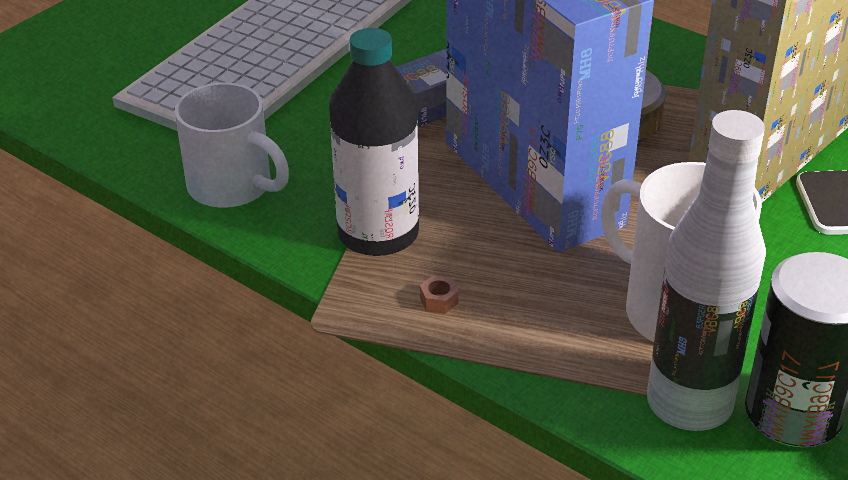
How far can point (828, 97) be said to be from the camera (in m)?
1.093

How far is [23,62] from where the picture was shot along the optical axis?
126.1 centimetres

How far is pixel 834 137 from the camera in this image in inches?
45.20

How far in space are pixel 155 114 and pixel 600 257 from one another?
0.419m

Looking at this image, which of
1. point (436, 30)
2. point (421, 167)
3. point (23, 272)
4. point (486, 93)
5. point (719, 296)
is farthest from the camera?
point (23, 272)

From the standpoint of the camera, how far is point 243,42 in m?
1.253

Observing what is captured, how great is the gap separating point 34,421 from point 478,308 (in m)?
1.216

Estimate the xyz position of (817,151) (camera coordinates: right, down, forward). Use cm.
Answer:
(33.6, -7.5, 113.1)

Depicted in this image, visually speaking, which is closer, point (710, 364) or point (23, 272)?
point (710, 364)

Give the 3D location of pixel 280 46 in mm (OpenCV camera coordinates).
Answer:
(-135, -182, 1249)

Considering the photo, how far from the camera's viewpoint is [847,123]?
1158mm

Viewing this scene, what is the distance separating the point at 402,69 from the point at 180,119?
219mm

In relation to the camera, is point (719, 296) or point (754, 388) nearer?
point (719, 296)

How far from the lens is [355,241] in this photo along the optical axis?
1.035m

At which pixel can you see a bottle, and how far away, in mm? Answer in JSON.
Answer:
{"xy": [710, 284], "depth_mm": 812}

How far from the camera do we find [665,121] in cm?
117.4

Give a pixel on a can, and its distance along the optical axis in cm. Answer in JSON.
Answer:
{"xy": [802, 353], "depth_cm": 83.0}

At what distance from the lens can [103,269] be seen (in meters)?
2.272

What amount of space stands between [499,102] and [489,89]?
0.015m
